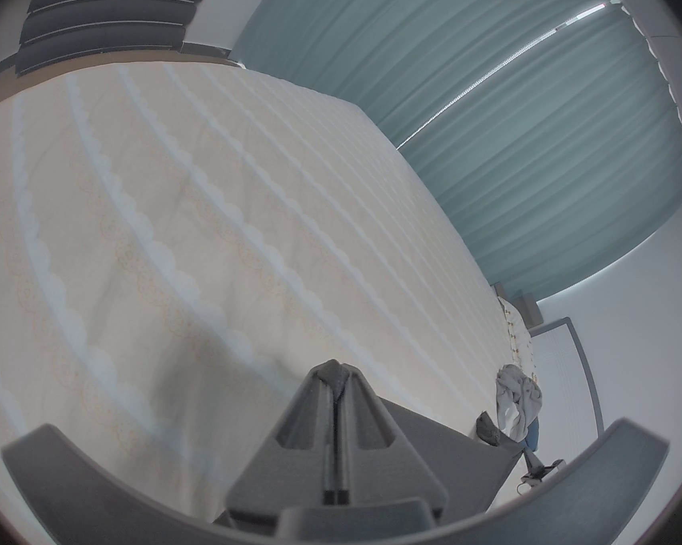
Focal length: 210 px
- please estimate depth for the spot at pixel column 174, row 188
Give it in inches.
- 5.7 in.
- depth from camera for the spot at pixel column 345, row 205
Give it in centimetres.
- 32.3 cm.
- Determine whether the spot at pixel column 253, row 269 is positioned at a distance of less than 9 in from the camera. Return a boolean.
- True
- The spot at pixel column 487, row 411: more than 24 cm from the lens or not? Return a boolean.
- True
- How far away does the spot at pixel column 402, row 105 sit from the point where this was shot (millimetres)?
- 1030 mm.
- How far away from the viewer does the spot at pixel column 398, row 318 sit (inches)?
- 11.4 in.
